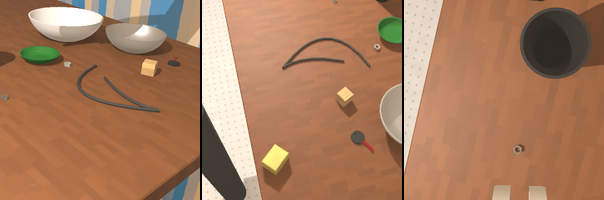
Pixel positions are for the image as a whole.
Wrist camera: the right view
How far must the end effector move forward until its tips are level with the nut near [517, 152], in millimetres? 193 mm
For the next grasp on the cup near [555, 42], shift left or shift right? right
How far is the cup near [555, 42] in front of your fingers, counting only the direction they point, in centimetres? 25.7 cm
